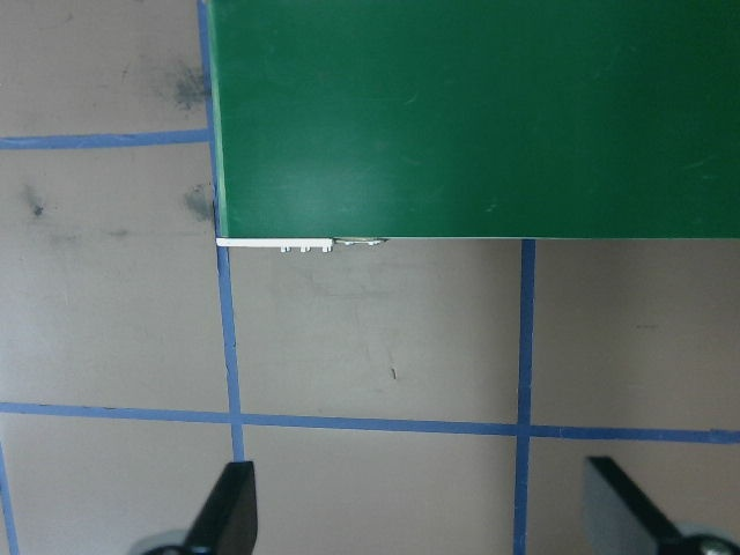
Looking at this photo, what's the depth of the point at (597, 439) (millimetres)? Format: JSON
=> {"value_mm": 419}
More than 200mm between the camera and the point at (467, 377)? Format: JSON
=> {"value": true}
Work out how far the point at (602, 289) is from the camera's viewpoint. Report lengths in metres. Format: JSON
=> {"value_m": 0.398}
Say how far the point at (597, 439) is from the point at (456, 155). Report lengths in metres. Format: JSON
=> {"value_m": 0.255}
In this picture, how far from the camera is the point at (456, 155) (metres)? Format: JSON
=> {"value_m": 0.326}
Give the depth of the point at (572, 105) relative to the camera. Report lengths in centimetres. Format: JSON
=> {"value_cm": 31.2}
